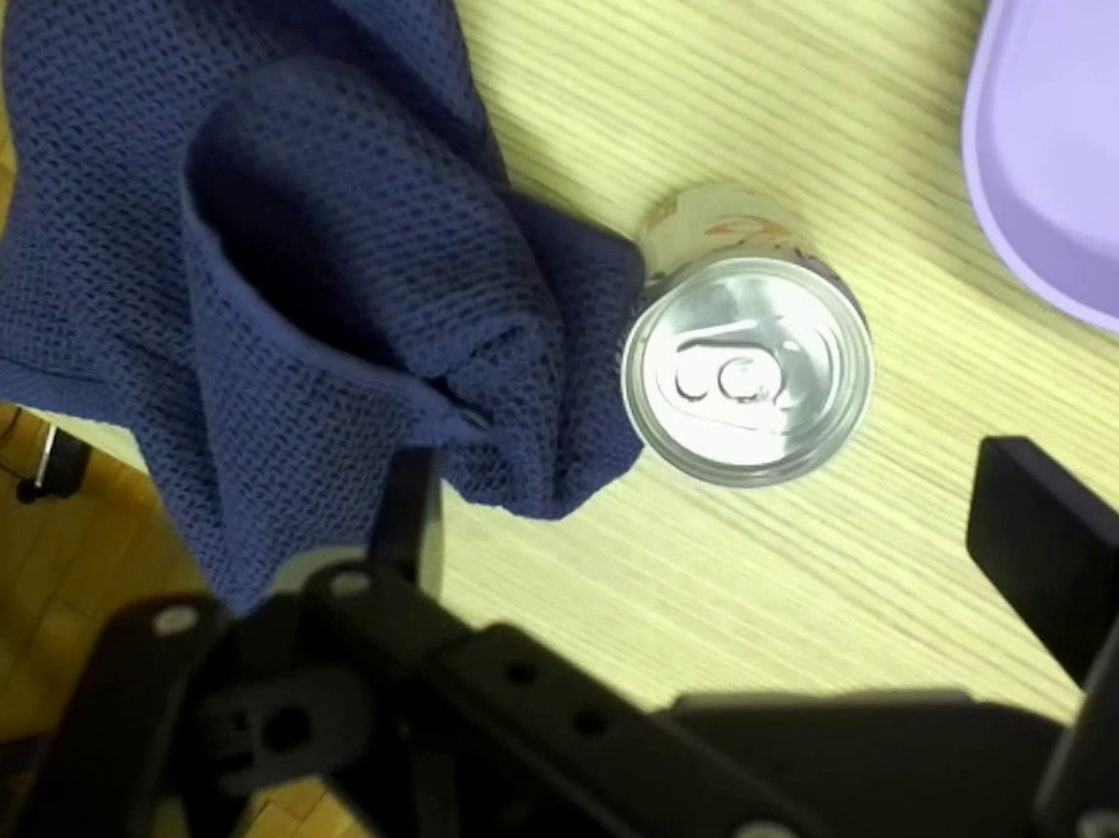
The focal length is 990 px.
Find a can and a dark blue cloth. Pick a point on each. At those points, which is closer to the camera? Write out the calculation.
Can: pixel (749, 342), depth ≈ 21.0 cm
Dark blue cloth: pixel (281, 290), depth ≈ 28.4 cm
Comparison: 21.0 < 28.4
Closer: can
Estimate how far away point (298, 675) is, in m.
0.113
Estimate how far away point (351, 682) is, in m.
0.108
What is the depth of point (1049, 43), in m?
0.270
